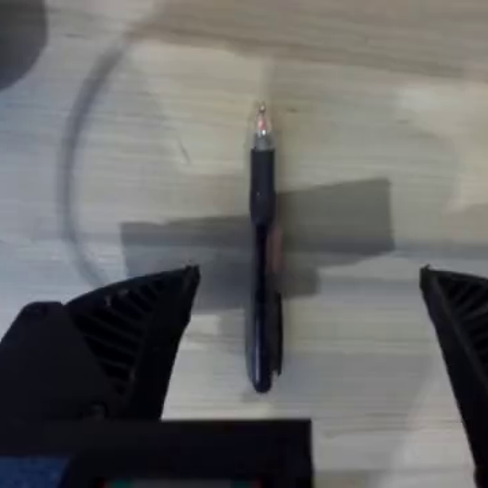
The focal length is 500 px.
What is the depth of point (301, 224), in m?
0.24
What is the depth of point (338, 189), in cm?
23.9
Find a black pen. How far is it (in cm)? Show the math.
Location: (265, 317)
Edges: (263, 105), (263, 392)
Size in pixels = 392 - 105 = 287 px
Physical size ≈ 14.5 cm
Depth = focal length × physical size / size in pixels = 500 × 14.5 / 287 = 25.3 cm
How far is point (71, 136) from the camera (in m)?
0.21
